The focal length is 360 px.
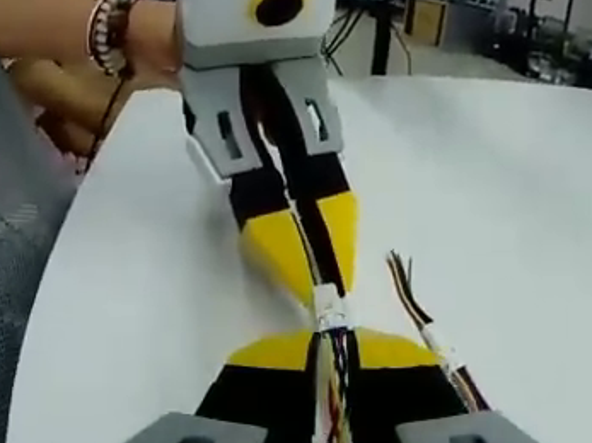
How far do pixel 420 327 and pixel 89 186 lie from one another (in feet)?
1.001

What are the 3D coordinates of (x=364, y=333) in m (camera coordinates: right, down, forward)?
(0.022, 0.038, 0.116)

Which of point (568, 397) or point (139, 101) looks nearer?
point (568, 397)

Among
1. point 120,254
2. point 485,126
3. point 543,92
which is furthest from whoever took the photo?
point 543,92

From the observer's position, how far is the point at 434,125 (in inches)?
16.78

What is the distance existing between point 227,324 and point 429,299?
12.4cm

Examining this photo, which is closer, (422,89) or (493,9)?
(422,89)

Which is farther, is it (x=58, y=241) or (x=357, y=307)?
(x=58, y=241)

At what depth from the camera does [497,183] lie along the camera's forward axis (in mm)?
319

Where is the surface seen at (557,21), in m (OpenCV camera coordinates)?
(3.490, -2.586, 3.312)

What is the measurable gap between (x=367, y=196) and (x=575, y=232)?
0.201m

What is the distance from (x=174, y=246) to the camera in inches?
9.87

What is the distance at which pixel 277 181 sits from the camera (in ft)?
0.550

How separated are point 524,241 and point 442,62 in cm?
403.4

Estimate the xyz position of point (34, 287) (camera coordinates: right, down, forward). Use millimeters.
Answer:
(-207, 59, 228)

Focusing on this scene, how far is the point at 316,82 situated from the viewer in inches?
7.35

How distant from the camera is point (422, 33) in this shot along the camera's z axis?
13.545 ft

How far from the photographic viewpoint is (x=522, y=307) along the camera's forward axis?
0.662ft

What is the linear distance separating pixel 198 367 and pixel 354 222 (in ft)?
0.371

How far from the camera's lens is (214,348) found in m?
0.189

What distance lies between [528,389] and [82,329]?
261 mm

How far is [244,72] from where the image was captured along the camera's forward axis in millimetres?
180

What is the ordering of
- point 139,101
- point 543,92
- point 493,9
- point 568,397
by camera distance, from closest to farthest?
point 568,397 < point 139,101 < point 543,92 < point 493,9
